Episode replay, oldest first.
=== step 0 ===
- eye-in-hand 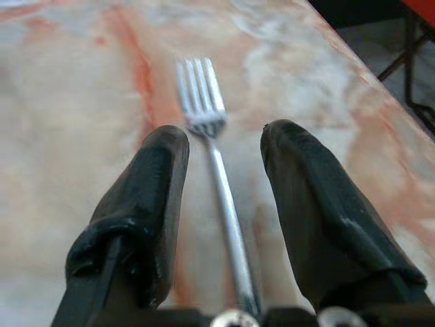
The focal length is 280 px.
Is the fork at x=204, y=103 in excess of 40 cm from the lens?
Nope
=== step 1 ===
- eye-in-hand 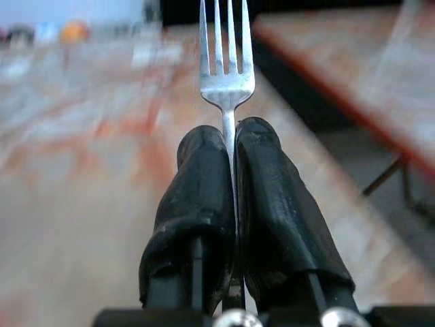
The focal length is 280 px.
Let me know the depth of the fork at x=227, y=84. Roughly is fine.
Roughly 11 cm
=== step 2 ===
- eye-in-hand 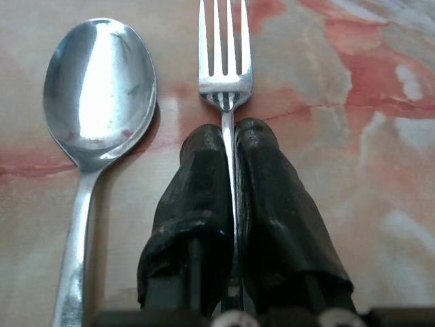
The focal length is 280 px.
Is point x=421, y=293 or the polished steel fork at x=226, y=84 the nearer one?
Point x=421, y=293
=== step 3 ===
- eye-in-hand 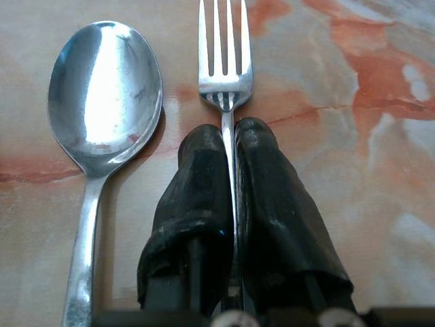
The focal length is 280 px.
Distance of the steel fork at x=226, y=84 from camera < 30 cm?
Yep
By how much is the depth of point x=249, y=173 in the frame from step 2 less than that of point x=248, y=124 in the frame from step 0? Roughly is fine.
8 cm
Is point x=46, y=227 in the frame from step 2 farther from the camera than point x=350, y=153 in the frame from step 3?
Nope
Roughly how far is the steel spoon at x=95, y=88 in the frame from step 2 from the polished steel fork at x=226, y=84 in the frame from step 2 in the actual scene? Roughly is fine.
Roughly 5 cm
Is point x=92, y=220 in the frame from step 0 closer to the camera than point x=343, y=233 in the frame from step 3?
Yep
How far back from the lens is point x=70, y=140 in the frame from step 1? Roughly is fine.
Roughly 30 cm
